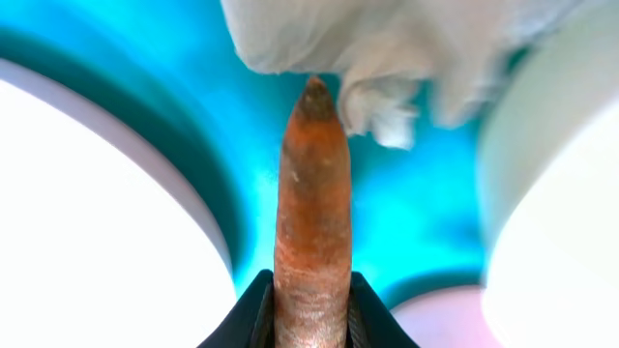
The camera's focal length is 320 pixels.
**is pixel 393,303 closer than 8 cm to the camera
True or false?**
false

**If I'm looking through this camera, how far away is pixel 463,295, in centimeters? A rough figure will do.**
about 14 cm

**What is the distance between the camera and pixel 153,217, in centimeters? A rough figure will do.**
about 12 cm

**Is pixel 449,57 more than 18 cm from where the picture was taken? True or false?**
false

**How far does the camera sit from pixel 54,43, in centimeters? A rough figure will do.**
about 9 cm

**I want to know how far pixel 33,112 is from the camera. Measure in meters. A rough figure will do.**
about 0.09 m

